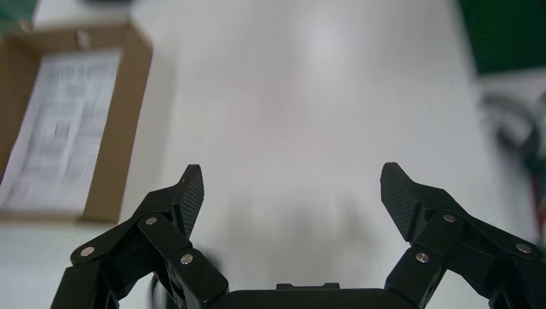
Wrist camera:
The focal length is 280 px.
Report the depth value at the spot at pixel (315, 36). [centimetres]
34.0 cm
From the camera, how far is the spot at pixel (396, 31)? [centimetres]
33.1 cm
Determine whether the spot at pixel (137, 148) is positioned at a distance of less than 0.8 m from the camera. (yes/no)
Yes
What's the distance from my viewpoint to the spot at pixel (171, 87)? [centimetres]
34.0 cm
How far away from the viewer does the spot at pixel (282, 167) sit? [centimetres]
29.7 cm
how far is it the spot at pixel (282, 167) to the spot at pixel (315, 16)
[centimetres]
19.8 cm
